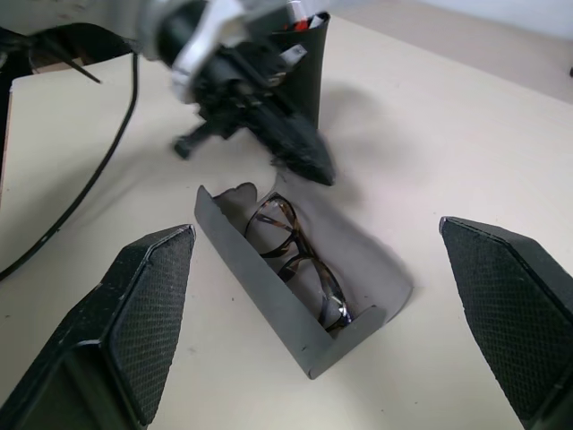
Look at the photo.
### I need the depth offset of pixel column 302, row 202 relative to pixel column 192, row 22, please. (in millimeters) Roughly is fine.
93 millimetres.

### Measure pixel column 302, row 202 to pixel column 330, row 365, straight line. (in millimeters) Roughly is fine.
136 millimetres.

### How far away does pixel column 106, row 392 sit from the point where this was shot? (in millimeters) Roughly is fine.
59 millimetres.

